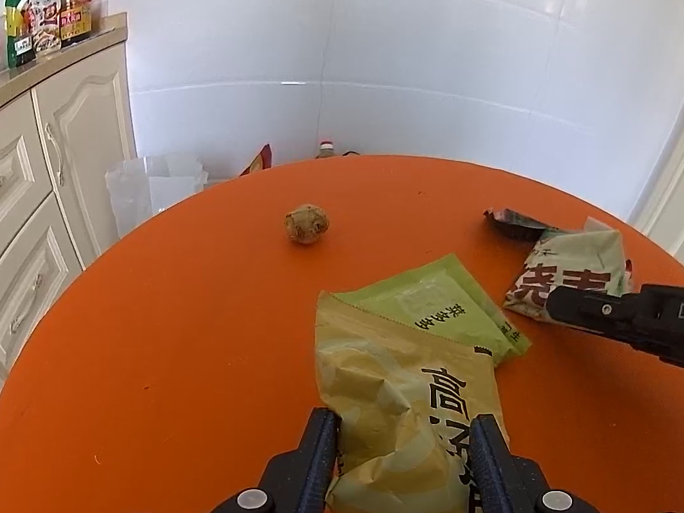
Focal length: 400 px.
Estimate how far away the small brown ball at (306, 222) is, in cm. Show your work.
Actual size ≈ 2.5 cm
Opposite edges: (290, 239), (320, 209)
Size in the image = √((320 - 290)² + (239 - 209)²) = 42 px
Depth = focal length · actual size / size in the image = 400 · 2.5 / 42 = 23.8 cm
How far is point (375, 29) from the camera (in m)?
0.722
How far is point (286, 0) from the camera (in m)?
0.655
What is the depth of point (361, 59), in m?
0.777
